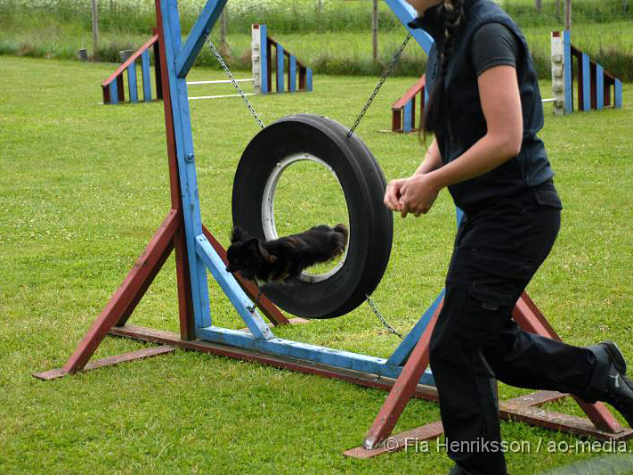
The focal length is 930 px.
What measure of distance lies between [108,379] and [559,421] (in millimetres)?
2014

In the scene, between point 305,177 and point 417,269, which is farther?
point 305,177

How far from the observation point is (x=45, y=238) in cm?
701

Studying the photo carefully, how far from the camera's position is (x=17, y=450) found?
136 inches

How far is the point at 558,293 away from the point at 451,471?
269 cm

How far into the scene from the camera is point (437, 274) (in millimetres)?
5852

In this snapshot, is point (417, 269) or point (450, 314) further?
point (417, 269)

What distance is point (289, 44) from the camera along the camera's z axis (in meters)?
24.3

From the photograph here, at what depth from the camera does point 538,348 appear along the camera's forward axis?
2979 millimetres

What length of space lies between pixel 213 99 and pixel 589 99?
20.9ft

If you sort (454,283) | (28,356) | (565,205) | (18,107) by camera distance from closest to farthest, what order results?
(454,283), (28,356), (565,205), (18,107)

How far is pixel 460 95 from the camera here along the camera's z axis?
2615mm

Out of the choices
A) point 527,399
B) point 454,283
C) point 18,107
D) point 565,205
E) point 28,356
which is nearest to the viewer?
point 454,283

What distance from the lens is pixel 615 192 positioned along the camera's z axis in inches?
312

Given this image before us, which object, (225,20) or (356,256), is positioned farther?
(225,20)

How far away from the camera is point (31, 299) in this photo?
5534 mm

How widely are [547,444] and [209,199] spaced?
5.30 meters

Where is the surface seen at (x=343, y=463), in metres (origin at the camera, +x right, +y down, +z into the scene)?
(0.09, 0.80, 3.29)

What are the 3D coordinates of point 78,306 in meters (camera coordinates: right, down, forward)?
(-1.39, 0.40, 5.43)

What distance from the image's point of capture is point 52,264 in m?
6.30

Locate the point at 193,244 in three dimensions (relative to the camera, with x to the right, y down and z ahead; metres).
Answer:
(-0.61, 0.04, 4.66)

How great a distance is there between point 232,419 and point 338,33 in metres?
23.0

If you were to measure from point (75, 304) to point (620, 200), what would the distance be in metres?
4.52
